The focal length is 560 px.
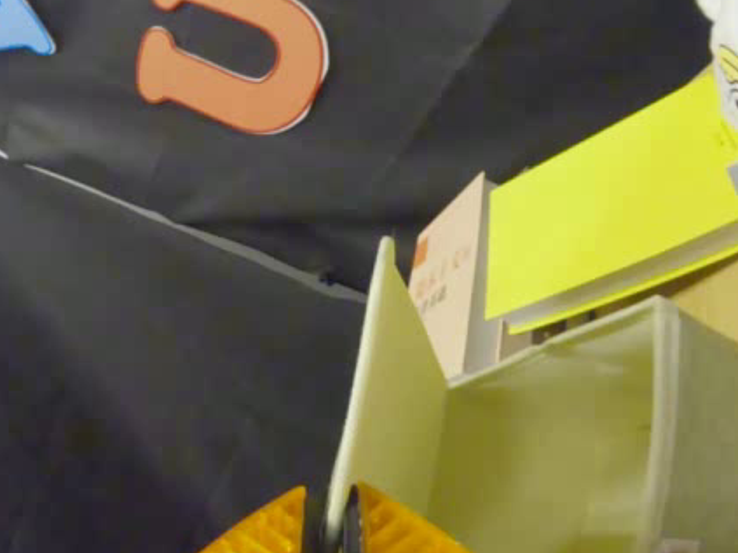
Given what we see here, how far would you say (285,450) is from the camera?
0.919 meters

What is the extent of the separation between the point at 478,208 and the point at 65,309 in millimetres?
727

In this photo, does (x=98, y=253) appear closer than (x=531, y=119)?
No

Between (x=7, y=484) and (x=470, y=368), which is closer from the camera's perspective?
(x=470, y=368)

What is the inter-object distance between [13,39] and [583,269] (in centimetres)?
92.4

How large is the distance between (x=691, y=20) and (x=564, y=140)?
26.0 cm

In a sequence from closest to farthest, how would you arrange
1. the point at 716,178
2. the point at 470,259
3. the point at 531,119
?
the point at 716,178
the point at 470,259
the point at 531,119

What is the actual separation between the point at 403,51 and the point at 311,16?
123 millimetres

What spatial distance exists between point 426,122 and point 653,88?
0.303 metres

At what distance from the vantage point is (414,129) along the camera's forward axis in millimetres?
731

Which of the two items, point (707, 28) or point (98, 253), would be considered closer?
point (707, 28)

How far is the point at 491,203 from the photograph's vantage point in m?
0.571

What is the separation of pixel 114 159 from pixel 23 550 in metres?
0.832

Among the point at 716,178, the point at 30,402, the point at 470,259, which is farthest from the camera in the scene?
the point at 30,402

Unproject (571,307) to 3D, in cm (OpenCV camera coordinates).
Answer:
(16.6, 3.1, 44.1)

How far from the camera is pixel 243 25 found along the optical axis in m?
0.639

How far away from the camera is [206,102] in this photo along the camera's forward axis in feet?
2.518

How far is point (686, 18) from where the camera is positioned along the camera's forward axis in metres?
0.477

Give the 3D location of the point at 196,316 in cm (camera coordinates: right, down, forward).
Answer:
(-29.8, 8.2, 94.3)

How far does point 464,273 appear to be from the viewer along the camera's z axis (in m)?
0.564

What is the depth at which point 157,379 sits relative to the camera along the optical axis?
89.8 centimetres

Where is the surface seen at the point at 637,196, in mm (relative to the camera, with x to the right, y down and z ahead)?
(222, -73, 422)

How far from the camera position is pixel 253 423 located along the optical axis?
0.920 meters
